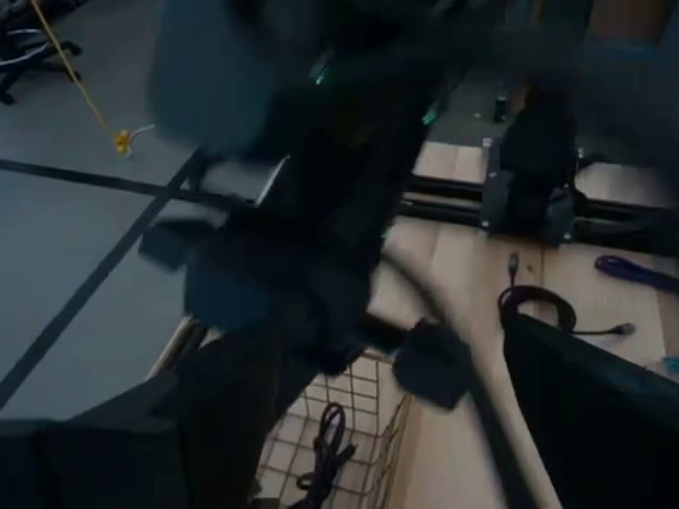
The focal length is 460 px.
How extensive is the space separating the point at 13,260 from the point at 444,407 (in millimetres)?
2253

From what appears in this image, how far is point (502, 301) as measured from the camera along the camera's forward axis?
55.3 centimetres

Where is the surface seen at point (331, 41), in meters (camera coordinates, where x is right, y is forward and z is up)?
(-0.002, 0.140, 0.065)

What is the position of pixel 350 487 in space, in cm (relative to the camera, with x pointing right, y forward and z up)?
(1.1, 43.7, -22.4)

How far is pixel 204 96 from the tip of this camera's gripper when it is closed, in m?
0.098

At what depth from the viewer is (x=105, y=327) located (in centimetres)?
167.5

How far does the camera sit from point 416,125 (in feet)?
0.670

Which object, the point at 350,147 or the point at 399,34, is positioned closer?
the point at 399,34

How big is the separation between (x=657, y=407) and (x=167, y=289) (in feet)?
6.075

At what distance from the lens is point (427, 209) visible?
26.08 inches

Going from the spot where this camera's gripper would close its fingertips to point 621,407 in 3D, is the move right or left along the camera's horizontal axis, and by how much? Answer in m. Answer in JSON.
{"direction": "right", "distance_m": 0.027}

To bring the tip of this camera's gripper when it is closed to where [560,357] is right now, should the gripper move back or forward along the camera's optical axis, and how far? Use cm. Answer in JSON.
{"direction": "back", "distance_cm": 2.8}

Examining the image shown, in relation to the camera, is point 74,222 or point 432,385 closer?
point 432,385

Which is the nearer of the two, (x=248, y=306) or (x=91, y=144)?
(x=248, y=306)

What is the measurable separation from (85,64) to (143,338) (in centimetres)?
244.0

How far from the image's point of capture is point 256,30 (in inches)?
5.30

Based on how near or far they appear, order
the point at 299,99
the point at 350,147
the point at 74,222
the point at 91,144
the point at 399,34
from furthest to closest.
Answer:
the point at 91,144 → the point at 74,222 → the point at 350,147 → the point at 399,34 → the point at 299,99

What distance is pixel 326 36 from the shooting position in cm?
13.7

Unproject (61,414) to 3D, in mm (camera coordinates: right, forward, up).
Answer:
(-867, 1455, -502)

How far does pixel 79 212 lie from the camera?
2.139 m

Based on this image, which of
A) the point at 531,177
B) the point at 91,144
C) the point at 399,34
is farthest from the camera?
the point at 91,144

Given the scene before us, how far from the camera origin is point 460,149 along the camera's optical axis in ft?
2.500

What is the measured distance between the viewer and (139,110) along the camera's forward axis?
2.709m

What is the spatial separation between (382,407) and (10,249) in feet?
6.923

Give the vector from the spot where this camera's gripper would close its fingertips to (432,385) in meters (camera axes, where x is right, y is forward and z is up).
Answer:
(0.025, 0.089, -0.037)

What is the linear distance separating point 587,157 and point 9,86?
349.5 cm

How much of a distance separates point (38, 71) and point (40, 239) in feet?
5.760
